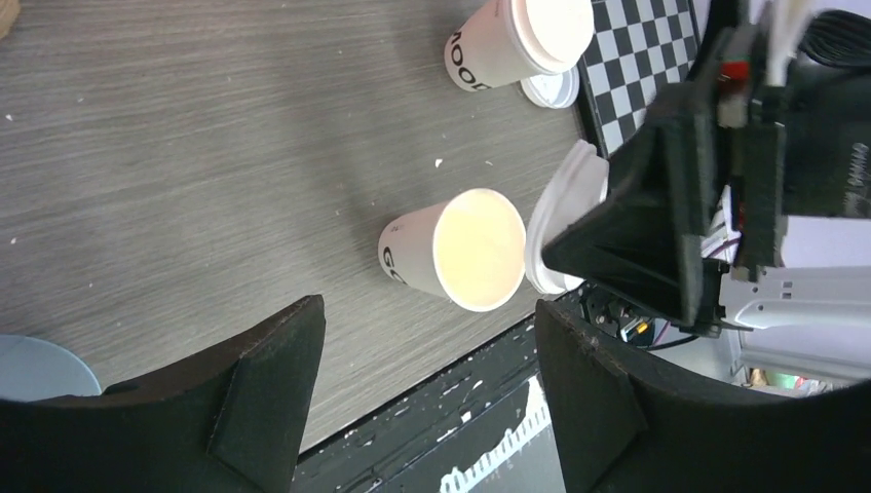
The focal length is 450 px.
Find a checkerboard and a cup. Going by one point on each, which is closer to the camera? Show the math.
Checkerboard: at (639, 55), depth ≈ 59.4 cm
Cup: at (452, 245), depth ≈ 31.0 cm
Compare the depths: 31.0 < 59.4
Closer to the camera: cup
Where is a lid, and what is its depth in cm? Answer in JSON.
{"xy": [548, 89], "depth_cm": 50.9}
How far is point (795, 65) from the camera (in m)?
0.16
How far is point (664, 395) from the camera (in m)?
0.07
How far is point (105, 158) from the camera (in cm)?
28.6
